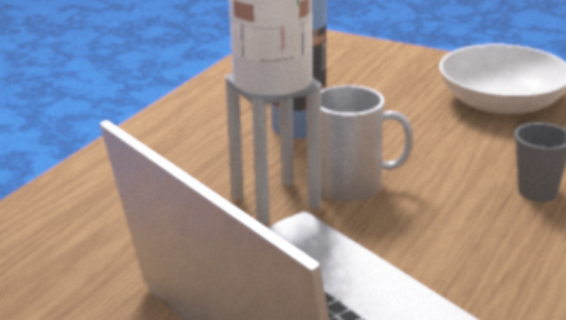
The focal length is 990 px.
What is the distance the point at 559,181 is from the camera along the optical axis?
3.763 ft

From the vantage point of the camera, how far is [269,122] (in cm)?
136.2

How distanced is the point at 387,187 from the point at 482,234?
146 millimetres

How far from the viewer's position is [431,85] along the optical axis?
146.3 cm

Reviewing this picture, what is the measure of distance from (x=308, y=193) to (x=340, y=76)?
39.1cm

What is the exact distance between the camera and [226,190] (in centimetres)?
119.6

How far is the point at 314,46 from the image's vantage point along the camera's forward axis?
126.2 centimetres

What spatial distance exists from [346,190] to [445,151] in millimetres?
184

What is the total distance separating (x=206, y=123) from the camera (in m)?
1.362

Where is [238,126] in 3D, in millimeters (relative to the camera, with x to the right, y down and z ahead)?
(-51, -38, 1134)

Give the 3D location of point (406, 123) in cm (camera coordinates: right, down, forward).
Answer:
(14.5, -4.3, 115.4)

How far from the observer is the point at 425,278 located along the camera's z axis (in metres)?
1.024

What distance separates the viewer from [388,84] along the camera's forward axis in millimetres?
1470

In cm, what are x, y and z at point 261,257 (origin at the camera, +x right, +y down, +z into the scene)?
(-1.6, 7.4, 75.8)

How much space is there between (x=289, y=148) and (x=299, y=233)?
0.135 metres

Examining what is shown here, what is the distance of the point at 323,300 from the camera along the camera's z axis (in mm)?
718
